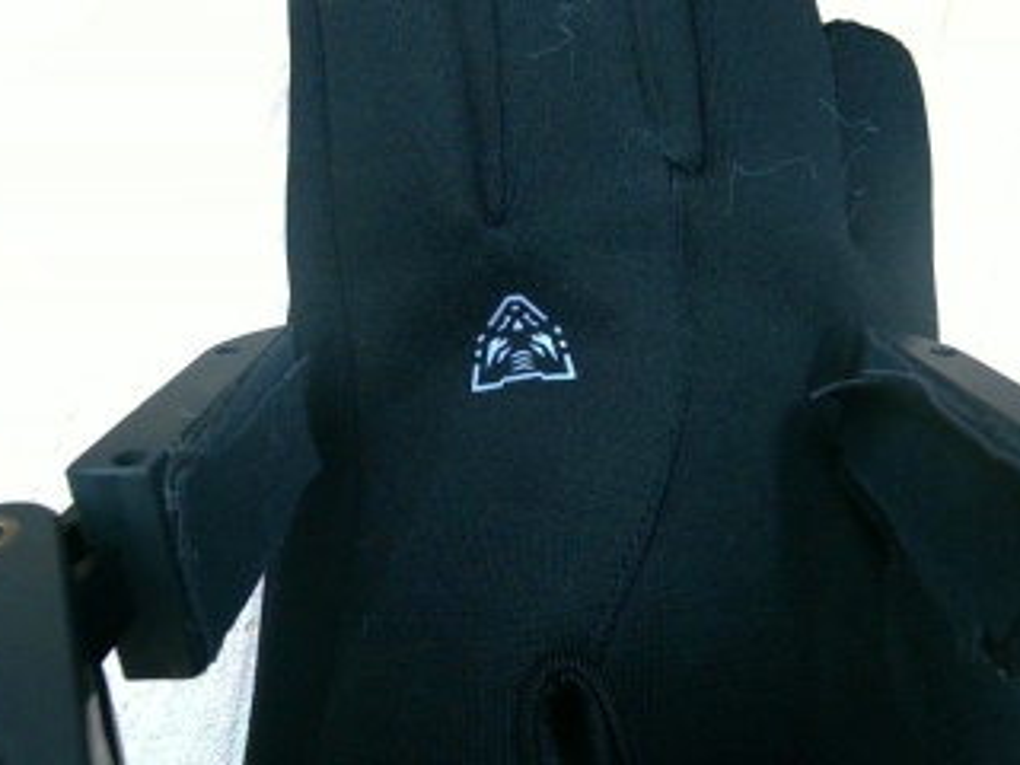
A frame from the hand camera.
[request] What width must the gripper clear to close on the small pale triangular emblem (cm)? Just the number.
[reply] 1.3
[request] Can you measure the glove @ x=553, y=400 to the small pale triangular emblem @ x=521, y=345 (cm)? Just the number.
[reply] 1.0
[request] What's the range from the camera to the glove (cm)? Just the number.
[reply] 10.2
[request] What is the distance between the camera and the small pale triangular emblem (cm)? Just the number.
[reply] 10.5
